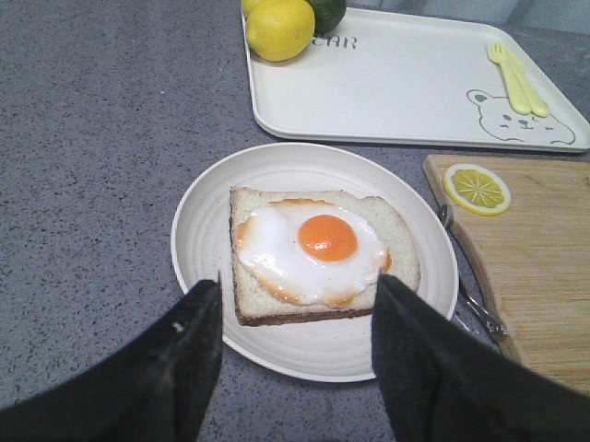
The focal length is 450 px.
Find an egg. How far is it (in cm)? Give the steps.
Location: (313, 248)
Edge pixels: (266, 205), (356, 295)
Span in the image = √((356 - 266)² + (295 - 205)²) = 127 px
Real span ≈ 9.0 cm
Depth = focal length × real span / span in the image = 450 × 9.0 / 127 = 31.9 cm
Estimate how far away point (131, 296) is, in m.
0.291
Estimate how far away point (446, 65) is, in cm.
57.2
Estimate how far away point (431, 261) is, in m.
0.337
